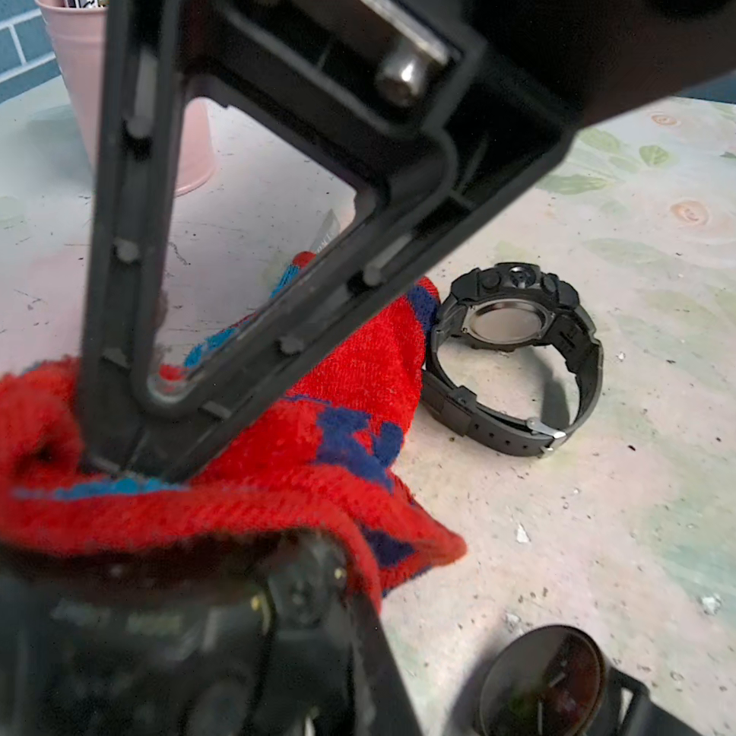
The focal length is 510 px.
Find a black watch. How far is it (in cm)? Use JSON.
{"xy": [510, 306], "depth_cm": 22.6}
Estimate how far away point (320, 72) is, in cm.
6.1
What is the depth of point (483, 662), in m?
0.163
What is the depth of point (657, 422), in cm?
22.7
